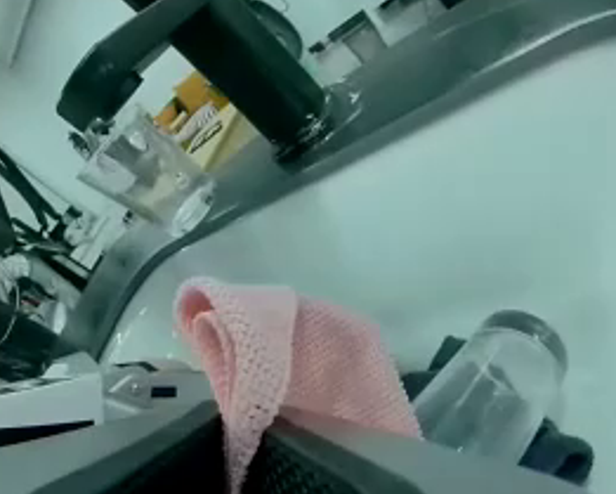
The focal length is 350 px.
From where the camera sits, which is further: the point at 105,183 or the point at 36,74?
the point at 36,74

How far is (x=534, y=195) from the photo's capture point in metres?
0.168

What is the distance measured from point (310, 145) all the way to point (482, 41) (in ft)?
0.384

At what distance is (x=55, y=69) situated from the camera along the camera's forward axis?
3.374 m

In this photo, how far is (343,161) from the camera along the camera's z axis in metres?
0.208

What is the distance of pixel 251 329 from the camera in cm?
9.5

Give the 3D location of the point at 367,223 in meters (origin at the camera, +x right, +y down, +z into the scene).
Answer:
(0.036, -0.014, 0.221)

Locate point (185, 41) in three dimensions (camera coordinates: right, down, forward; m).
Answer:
(-0.071, -0.126, 0.187)

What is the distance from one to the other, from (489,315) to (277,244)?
0.143 metres

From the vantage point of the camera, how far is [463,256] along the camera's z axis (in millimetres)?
206

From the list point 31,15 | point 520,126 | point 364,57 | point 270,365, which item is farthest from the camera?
point 31,15

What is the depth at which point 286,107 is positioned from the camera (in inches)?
8.45

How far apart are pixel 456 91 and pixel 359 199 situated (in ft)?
0.265

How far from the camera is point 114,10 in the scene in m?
2.853

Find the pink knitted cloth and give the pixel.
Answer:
[286,346]

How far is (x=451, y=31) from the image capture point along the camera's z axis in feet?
0.636

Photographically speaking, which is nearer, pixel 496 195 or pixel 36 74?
pixel 496 195

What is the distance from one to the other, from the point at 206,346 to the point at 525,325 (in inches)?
6.45
